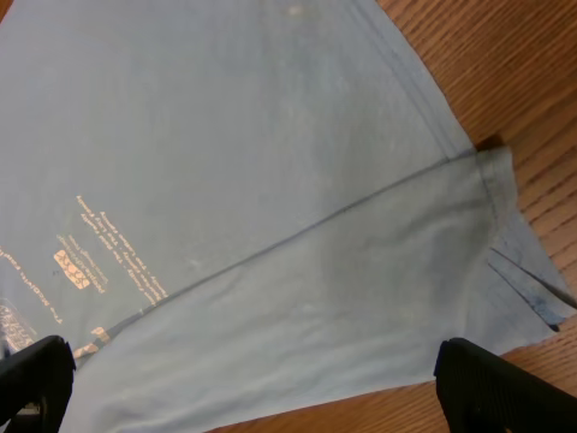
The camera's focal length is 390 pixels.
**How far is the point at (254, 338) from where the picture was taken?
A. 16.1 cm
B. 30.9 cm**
B. 30.9 cm

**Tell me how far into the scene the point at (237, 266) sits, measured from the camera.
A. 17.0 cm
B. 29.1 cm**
B. 29.1 cm

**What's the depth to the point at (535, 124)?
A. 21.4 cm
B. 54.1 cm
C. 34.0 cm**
A. 21.4 cm

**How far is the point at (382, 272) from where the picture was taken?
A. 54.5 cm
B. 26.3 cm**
B. 26.3 cm

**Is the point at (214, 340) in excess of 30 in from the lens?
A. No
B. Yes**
A. No

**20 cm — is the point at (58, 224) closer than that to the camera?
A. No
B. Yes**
A. No

